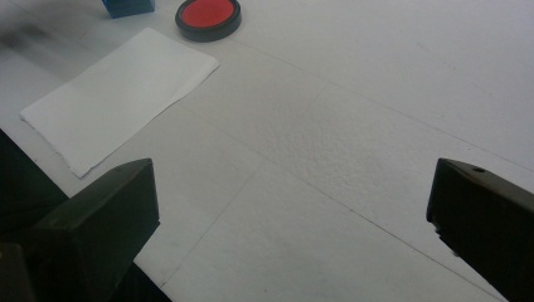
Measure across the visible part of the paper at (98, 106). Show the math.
Real size ≈ 14.5 cm
Endpoints: (52, 143), (179, 44)
Size in pixels = √((179 − 52)² + (143 − 44)²) = 161 px
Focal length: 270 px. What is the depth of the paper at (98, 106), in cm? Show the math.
Depth = focal length × real size ÷ size in pixels = 270 × 14.5 ÷ 161 = 24.3 cm
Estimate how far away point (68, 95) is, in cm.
25.3
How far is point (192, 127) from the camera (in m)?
0.223
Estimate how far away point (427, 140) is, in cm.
20.1
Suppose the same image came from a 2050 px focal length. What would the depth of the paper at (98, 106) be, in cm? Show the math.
Depth = focal length × real size ÷ size in pixels = 2050 × 14.5 ÷ 161 = 184.6 cm
